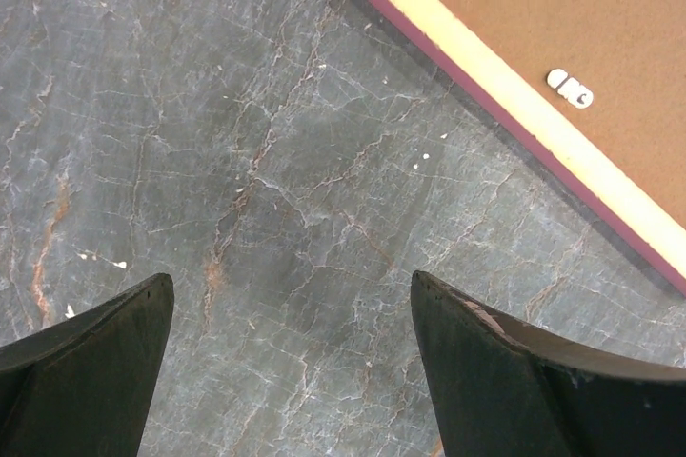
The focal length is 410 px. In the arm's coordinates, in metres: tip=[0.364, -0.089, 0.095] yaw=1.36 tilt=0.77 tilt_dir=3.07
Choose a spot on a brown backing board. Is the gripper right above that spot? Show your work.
Brown backing board: pixel (617, 42)
Going straight down, the gripper lands at: (311, 244)
Gap right in the image ≈ 0.146 m
Gap up in the image ≈ 0.101 m
Image right, in the arm's axes = (cos(yaw), sin(yaw)) = (cos(1.36), sin(1.36)) = (0.209, 0.978)
Image up, in the arm's axes = (-sin(yaw), cos(yaw)) = (-0.978, 0.209)
Move = gap right · image right + gap up · image up = 0.146 · (0.209, 0.978) + 0.101 · (-0.978, 0.209) = (-0.068, 0.164) m
Target = tip + move = (0.364, -0.089) + (-0.068, 0.164) = (0.296, 0.075) m
Length of the move = √((-0.068)² + 0.164²) = 0.178 m
Lined up (within 0.02 m)? 0.178 ≥ 0.02, so no
